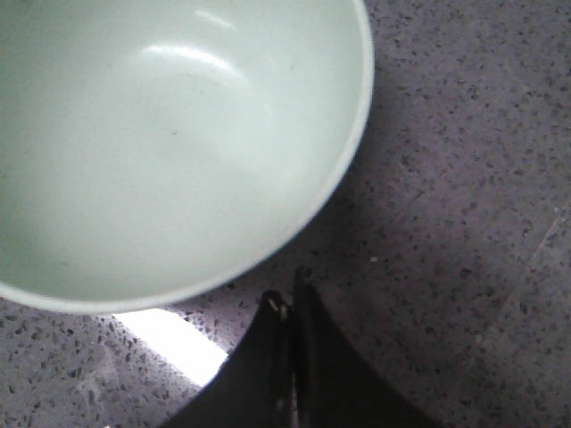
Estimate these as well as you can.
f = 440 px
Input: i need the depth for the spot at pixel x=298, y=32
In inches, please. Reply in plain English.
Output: The range from the camera to the spot at pixel x=298, y=32 is 5.5 in.
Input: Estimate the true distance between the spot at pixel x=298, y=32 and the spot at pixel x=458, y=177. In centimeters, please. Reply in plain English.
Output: A straight line from the spot at pixel x=298, y=32 to the spot at pixel x=458, y=177 would be 7.5 cm long.
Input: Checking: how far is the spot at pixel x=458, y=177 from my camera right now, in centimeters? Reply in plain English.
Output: In this image, the depth of the spot at pixel x=458, y=177 is roughly 15.7 cm.
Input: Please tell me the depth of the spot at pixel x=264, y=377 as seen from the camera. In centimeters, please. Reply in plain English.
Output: The range from the camera to the spot at pixel x=264, y=377 is 7.5 cm.
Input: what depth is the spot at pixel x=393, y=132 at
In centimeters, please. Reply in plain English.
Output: The spot at pixel x=393, y=132 appears at a camera distance of 16.3 cm.
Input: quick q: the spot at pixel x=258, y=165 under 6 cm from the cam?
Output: No
